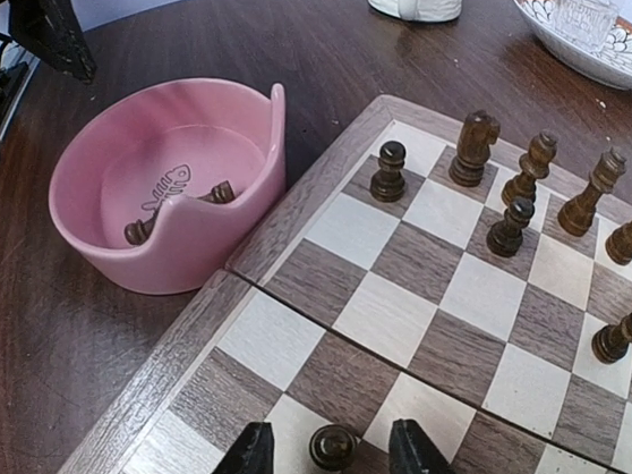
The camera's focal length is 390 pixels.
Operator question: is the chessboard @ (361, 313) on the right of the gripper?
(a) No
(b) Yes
b
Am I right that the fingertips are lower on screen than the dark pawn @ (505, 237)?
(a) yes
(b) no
a
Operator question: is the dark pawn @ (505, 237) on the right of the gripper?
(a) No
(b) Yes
b
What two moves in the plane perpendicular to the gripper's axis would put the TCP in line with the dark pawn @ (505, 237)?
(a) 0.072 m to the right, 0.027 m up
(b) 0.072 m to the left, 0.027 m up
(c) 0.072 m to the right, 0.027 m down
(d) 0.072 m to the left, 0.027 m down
a
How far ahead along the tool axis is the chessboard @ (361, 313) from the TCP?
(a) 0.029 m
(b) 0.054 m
b
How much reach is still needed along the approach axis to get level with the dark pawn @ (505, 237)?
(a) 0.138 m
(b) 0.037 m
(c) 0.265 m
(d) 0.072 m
d
